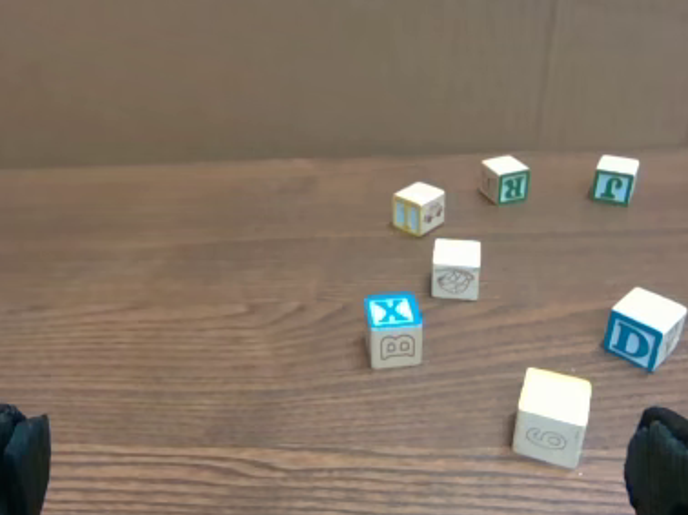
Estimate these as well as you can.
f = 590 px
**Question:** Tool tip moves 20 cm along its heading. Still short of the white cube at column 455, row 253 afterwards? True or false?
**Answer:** True

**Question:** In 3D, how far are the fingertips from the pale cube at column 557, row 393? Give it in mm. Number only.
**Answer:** 220

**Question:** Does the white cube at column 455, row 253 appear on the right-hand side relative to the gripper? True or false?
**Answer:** True

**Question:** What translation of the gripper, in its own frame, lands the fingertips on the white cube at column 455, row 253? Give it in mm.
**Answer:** 92 to the right, 112 down and 270 forward

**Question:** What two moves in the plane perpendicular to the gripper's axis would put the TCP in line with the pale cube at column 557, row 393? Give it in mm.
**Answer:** 115 to the right and 119 down

